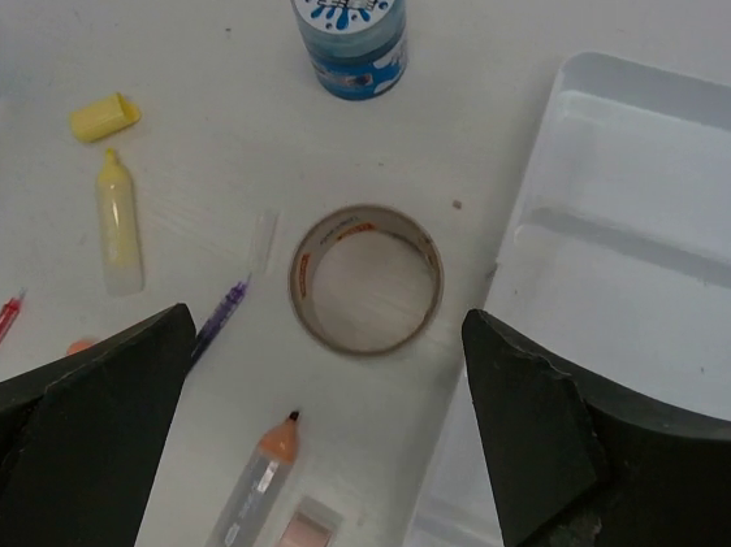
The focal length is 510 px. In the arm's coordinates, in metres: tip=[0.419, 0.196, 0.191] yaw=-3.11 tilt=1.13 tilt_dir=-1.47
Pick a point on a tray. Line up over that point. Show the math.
Tray: at (628, 270)
Where the gripper would land: (375, 355)
Error right in the picture ≈ 0.148 m
Error up in the picture ≈ 0.048 m
Picture right, in the arm's axes = (cos(yaw), sin(yaw)) = (cos(-3.11), sin(-3.11)) = (-1.000, -0.032)
Picture up, in the arm's axes = (-sin(yaw), cos(yaw)) = (0.032, -1.000)
Move = error right × picture right + error up × picture up = 0.148 × (-1.000, -0.032) + 0.048 × (0.032, -1.000) = (-0.146, -0.053) m
New position = tip + move = (0.419, 0.196) + (-0.146, -0.053) = (0.273, 0.143) m
Distance to move = √((-0.146)² + (-0.053)²) = 0.155 m
Lined up already (within 0.02 m)? 0.155 ≥ 0.02, so no
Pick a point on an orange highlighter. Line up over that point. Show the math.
Orange highlighter: at (250, 503)
Where the gripper would land: (375, 355)
Error right in the picture ≈ -0.074 m
Error up in the picture ≈ -0.084 m
Picture right, in the arm's axes = (cos(yaw), sin(yaw)) = (cos(-3.11), sin(-3.11)) = (-1.000, -0.032)
Picture up, in the arm's axes = (-sin(yaw), cos(yaw)) = (0.032, -1.000)
Move = error right × picture right + error up × picture up = -0.074 × (-1.000, -0.032) + (-0.084) × (0.032, -1.000) = (0.071, 0.086) m
New position = tip + move = (0.419, 0.196) + (0.071, 0.086) = (0.490, 0.282) m
Distance to move = √(0.071² + 0.086²) = 0.112 m
Lined up already (within 0.02 m)? 0.112 ≥ 0.02, so no
